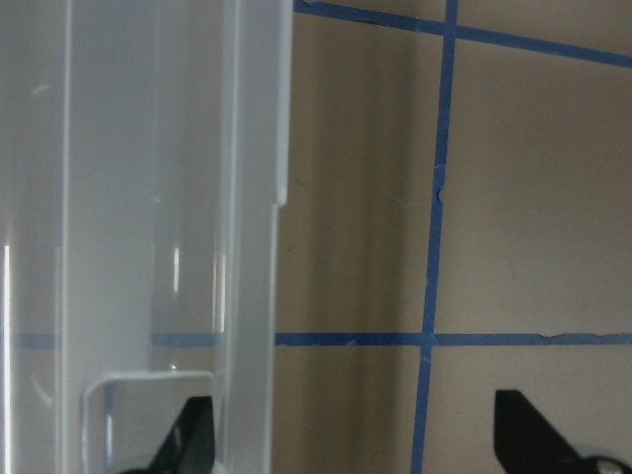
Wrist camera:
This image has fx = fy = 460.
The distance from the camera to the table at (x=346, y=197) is 339 mm.
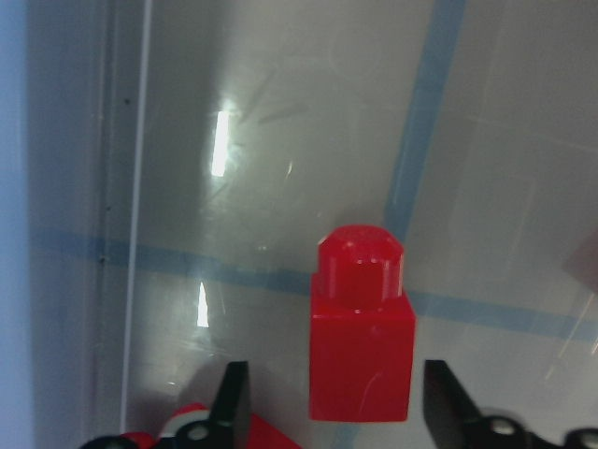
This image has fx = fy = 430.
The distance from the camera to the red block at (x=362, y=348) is 127 mm.
